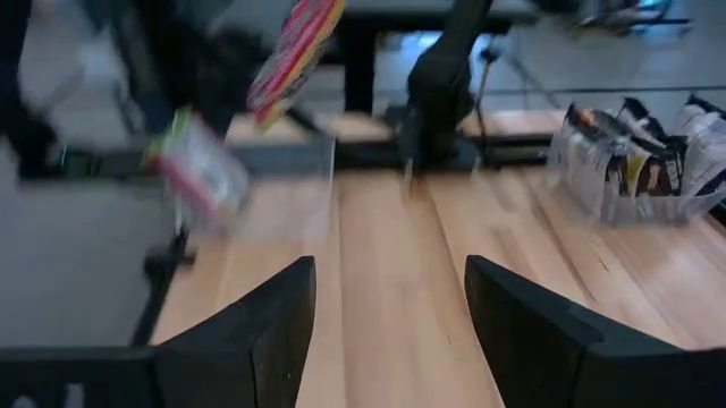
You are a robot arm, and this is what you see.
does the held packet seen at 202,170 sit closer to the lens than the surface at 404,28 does yes
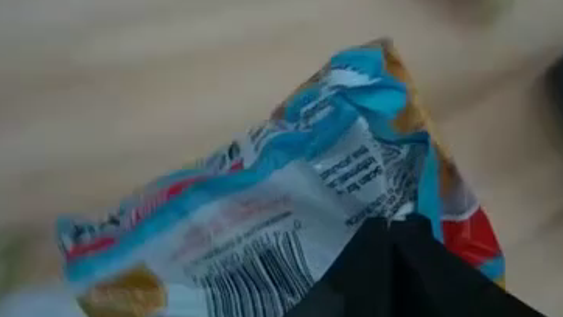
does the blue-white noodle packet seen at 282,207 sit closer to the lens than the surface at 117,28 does yes
